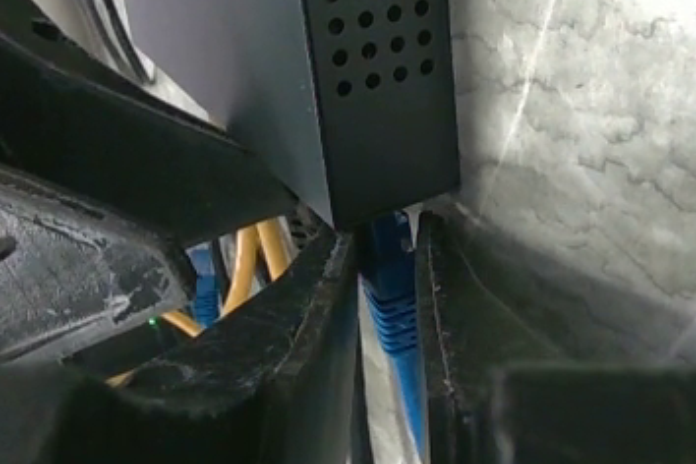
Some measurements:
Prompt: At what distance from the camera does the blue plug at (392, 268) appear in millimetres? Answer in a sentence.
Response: It's about 145 mm away.

